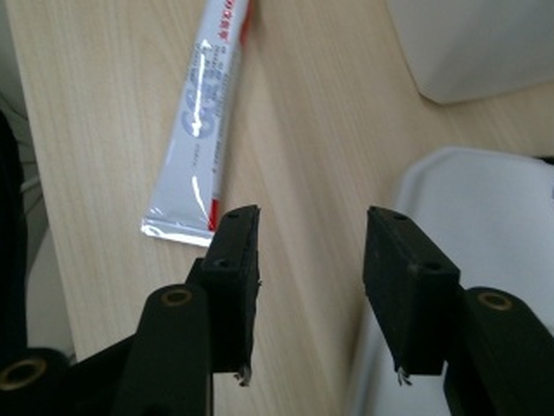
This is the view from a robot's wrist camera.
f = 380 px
depth of the white lid at <506, 226>
Report lengths in inches.
Approximately 5.7 in
Is the white toothpaste tube at <203, 111> in excess of 16 in from the lens?
No
How far off is pixel <537, 259> from whoever took this picture? Report lengths in inches.
Approximately 5.6 in
